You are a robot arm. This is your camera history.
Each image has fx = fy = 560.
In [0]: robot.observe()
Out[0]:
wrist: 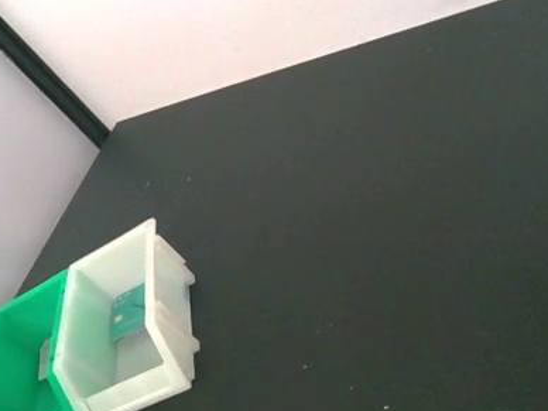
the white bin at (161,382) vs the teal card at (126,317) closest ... the white bin
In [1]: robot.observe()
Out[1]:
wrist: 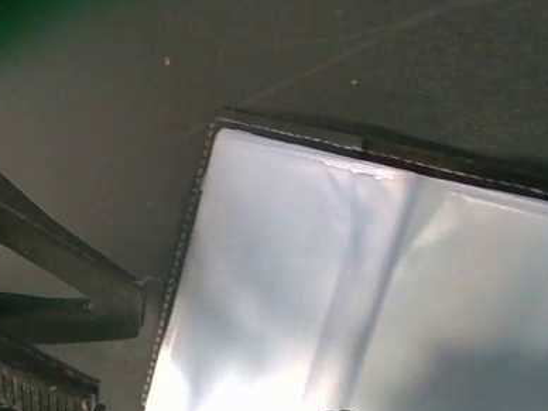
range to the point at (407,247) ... 12.8 cm
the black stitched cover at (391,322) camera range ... 12.8 cm
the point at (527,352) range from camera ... 11.1 cm
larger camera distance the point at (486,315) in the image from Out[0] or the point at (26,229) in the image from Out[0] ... the point at (26,229) in the image from Out[0]
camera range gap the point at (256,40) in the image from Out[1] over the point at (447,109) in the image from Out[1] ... 3.9 cm
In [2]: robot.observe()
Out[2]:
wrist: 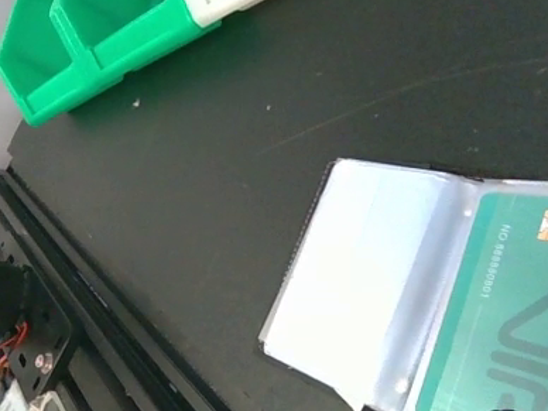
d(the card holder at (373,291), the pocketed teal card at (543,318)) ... 6.2 cm
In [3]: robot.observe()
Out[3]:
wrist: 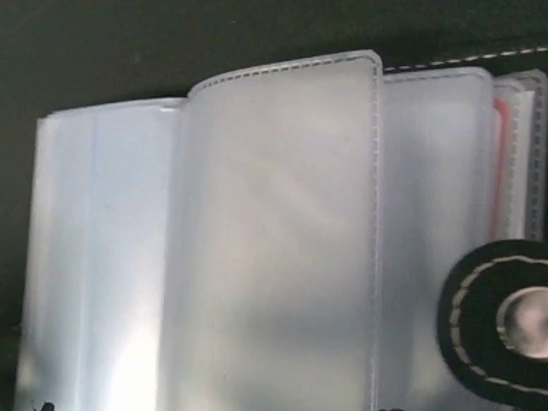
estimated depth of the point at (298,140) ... 11.3 cm
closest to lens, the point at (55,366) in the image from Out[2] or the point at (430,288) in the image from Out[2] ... the point at (430,288) in the image from Out[2]
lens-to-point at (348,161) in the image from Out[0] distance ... 59.1 cm
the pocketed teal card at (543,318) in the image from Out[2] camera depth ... 18.6 cm
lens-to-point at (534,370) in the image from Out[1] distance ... 11.0 cm
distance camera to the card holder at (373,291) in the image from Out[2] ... 22.8 cm
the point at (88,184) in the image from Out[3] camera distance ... 14.7 cm
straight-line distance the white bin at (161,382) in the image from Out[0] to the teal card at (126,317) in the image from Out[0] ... 14.0 cm
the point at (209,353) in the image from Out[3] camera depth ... 11.8 cm
